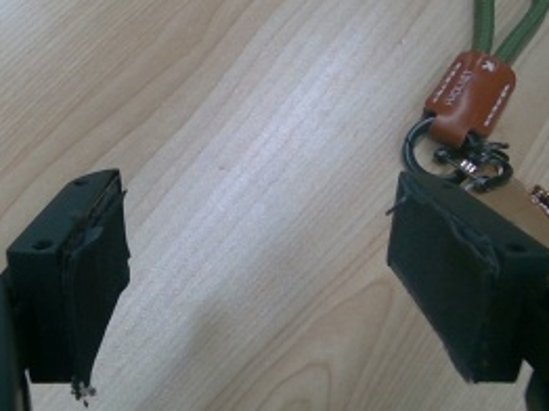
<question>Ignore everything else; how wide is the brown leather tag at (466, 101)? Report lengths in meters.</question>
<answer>Approx. 0.025m</answer>
